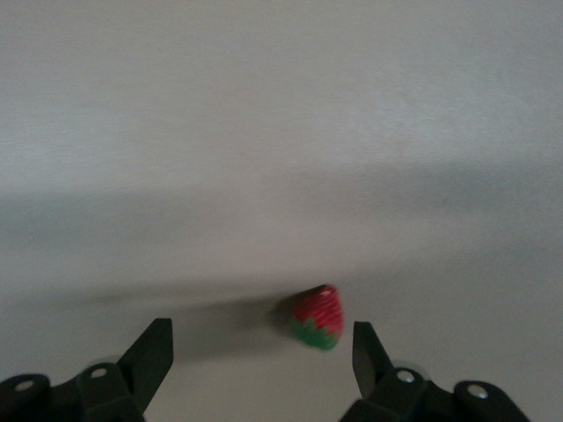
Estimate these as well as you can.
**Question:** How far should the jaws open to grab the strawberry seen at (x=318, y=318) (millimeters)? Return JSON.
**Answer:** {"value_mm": 28}

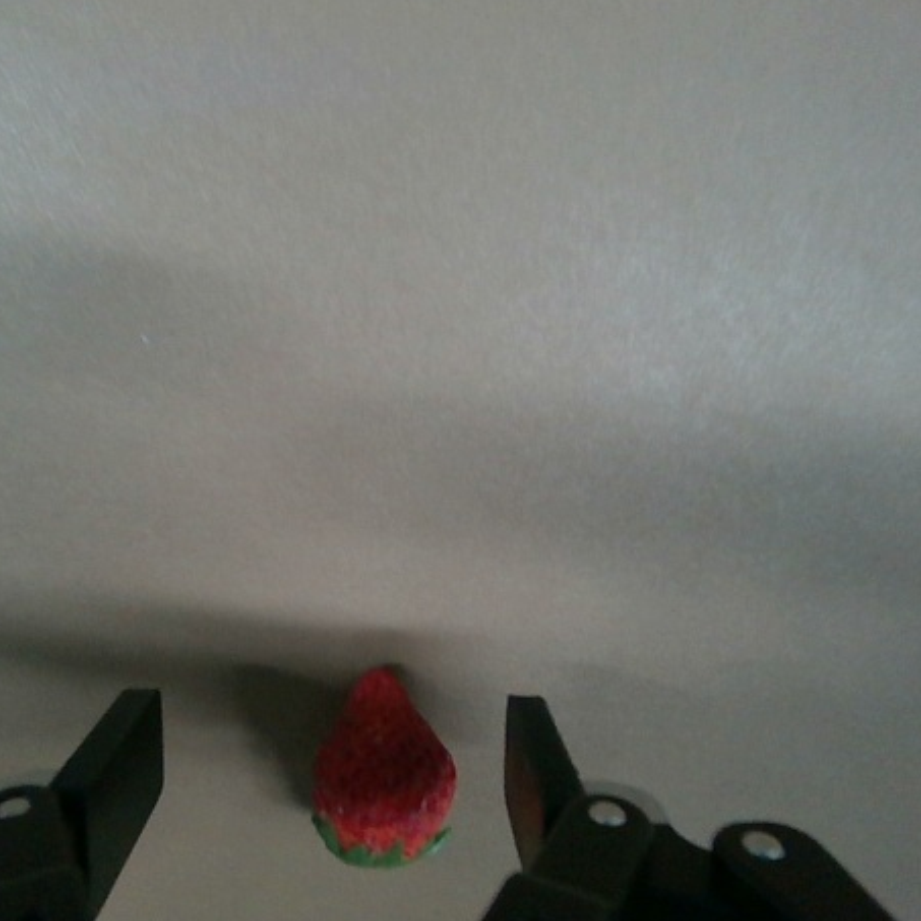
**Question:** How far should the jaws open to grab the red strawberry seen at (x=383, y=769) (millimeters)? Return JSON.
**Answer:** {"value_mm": 29}

